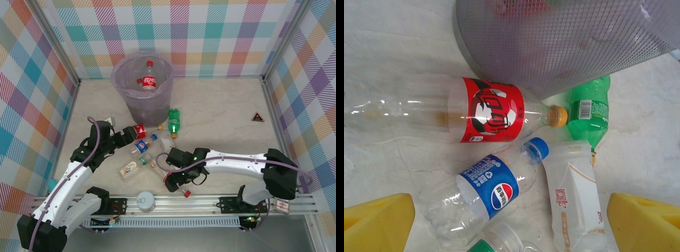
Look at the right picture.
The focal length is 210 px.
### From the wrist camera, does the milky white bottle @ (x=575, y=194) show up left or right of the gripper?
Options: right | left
right

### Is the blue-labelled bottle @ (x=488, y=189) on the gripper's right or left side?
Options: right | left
left

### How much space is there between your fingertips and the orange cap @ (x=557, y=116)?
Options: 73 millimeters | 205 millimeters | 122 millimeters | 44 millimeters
205 millimeters

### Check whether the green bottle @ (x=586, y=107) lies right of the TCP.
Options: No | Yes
Yes

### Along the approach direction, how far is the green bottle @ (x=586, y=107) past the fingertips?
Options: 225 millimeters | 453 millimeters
225 millimeters

